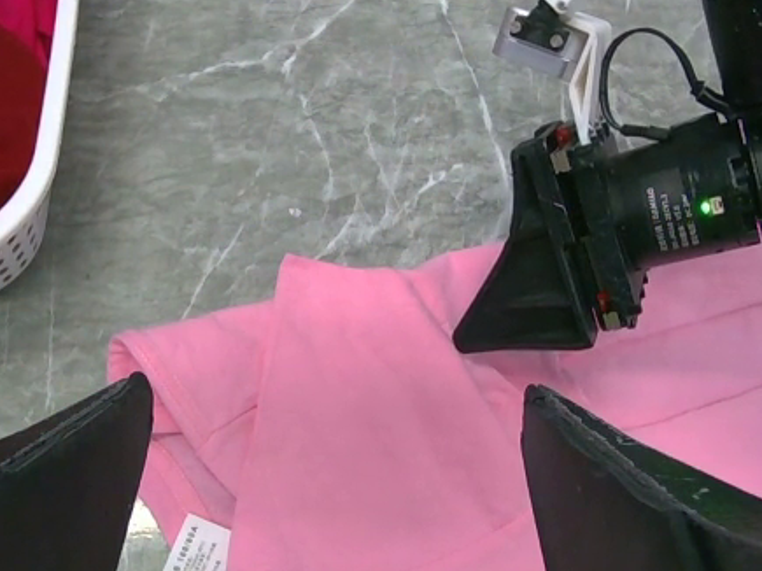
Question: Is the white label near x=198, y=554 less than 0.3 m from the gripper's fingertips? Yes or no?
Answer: yes

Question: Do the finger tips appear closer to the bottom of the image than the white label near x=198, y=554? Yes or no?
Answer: no

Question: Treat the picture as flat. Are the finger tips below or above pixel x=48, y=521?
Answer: above

